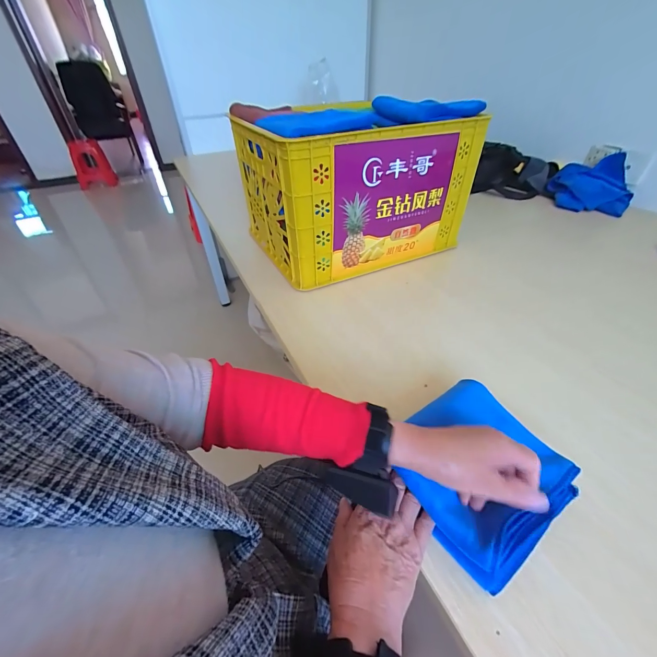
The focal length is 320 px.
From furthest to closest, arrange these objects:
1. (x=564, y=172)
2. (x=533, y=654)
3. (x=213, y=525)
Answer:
(x=564, y=172) > (x=533, y=654) > (x=213, y=525)

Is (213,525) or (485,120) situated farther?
(485,120)

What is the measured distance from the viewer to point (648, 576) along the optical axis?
0.305 meters

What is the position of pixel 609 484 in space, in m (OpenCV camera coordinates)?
(0.326, 0.181, 0.370)

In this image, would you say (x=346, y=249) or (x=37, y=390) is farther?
(x=346, y=249)

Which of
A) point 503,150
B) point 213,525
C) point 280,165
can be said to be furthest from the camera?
point 503,150

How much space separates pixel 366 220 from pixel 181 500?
610 mm

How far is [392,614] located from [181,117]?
99.67 inches

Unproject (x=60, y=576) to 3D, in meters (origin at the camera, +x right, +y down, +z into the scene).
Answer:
(-0.115, 0.107, 0.137)

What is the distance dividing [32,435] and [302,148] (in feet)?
1.733

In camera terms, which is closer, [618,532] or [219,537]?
[219,537]

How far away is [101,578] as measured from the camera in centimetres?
14.8

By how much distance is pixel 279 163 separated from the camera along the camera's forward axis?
0.565 metres

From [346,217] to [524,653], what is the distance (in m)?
0.639

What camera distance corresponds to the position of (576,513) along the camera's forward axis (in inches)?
13.33

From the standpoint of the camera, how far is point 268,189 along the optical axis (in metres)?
0.684

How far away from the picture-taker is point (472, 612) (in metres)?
0.286

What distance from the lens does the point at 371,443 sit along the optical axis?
29.6 centimetres

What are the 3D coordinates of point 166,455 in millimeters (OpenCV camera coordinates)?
(-104, 81, 205)

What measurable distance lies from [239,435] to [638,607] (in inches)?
15.72

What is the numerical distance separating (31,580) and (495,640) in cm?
34.1

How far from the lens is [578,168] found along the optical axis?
1234 millimetres

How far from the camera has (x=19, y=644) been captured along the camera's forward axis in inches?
4.62
